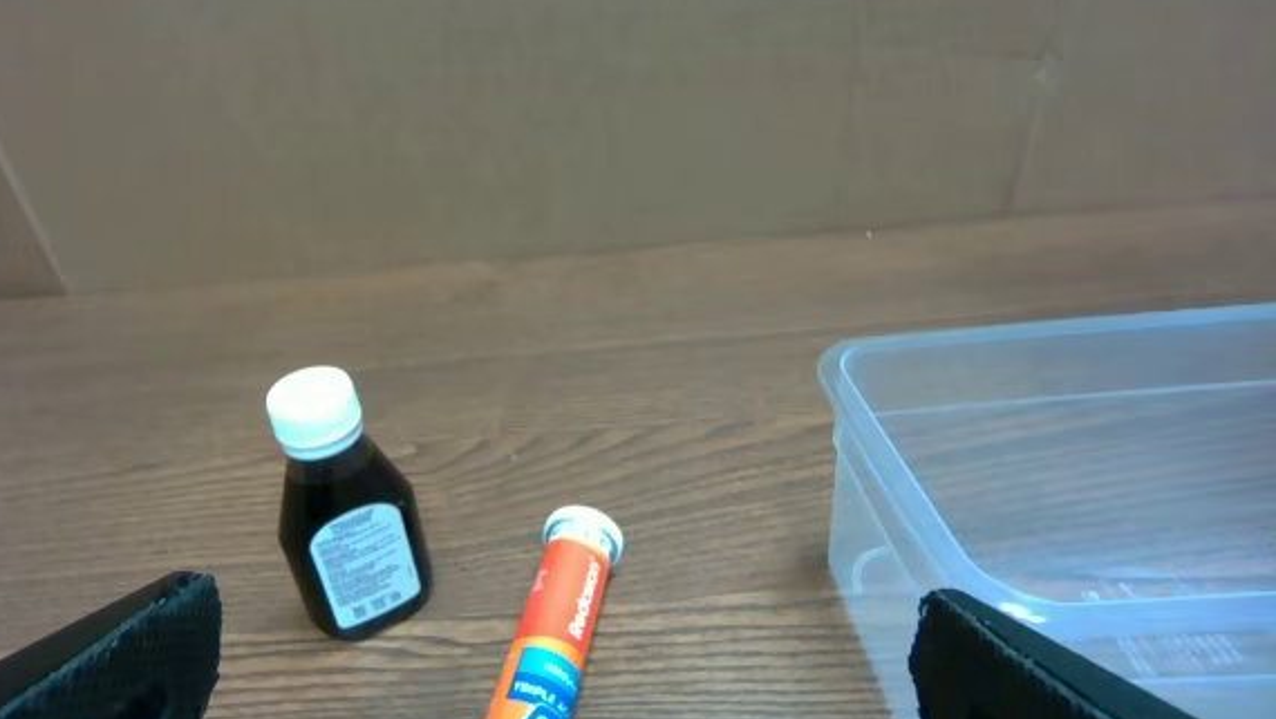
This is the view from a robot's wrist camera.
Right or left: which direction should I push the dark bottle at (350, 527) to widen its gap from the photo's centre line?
Left.
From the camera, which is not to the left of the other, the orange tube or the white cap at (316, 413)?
The orange tube.
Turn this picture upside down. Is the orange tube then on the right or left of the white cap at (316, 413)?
Left.
